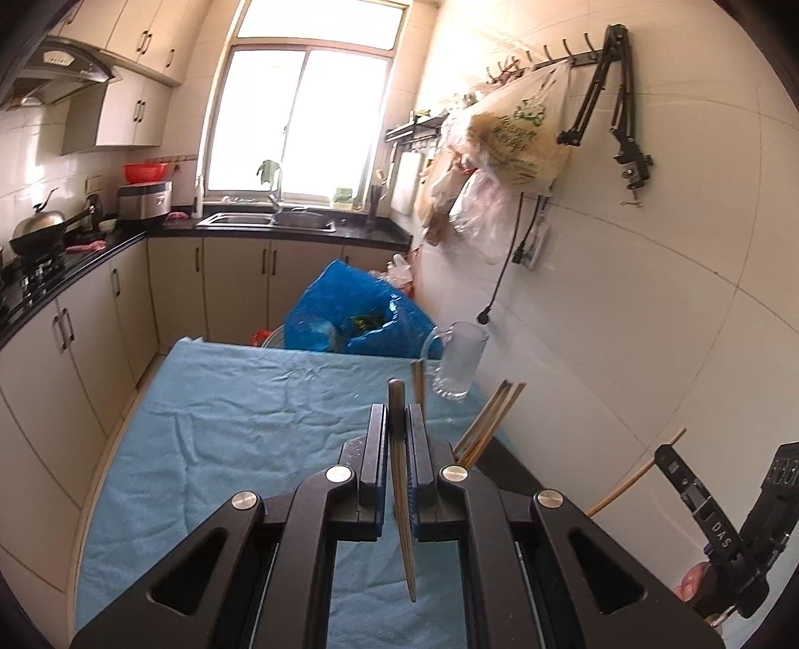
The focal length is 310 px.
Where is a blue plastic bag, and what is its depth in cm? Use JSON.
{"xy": [345, 291], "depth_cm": 90.9}
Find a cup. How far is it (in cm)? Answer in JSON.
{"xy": [464, 341], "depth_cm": 59.1}
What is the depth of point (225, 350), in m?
0.608
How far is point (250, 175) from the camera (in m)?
1.717
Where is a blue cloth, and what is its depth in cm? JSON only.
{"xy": [225, 420], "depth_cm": 44.8}
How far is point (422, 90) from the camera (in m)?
1.476
